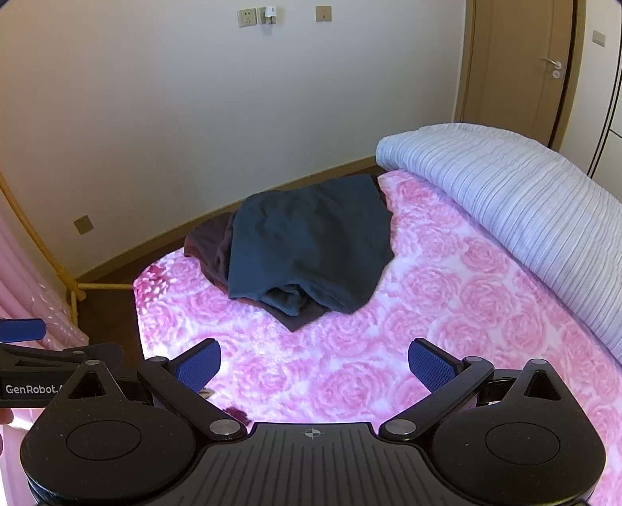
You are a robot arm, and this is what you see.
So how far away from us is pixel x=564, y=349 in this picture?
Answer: approx. 42.3 cm
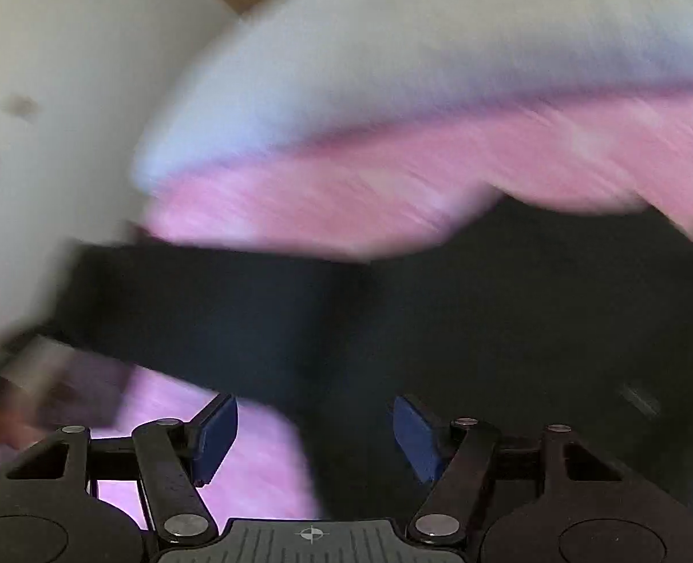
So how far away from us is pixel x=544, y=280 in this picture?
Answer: approx. 35.9 cm
